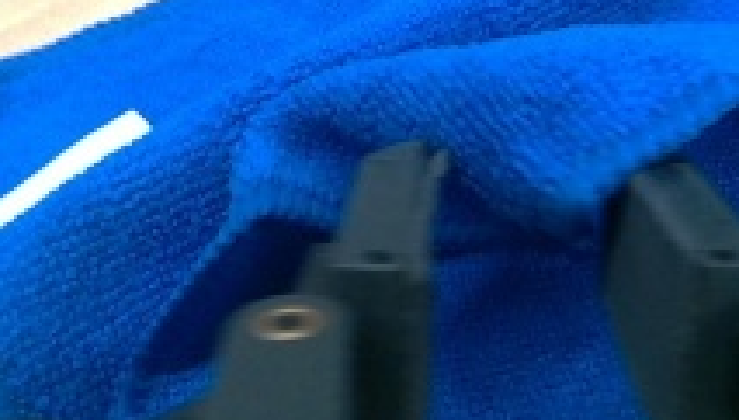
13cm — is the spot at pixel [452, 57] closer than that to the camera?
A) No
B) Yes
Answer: B) Yes
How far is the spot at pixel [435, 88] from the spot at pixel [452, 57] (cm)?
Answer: 0.5cm
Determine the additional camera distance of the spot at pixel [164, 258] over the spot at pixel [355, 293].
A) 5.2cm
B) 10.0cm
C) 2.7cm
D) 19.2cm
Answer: C) 2.7cm
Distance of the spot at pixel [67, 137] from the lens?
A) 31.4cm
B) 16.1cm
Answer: B) 16.1cm
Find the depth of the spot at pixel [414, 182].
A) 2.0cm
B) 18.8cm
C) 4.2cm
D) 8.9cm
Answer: D) 8.9cm
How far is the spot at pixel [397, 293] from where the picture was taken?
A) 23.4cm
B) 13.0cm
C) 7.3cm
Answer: C) 7.3cm
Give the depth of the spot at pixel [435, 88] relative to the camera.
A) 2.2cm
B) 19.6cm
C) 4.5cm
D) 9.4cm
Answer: D) 9.4cm
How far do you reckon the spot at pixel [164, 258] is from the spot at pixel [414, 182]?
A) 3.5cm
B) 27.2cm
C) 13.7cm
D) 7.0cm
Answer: A) 3.5cm
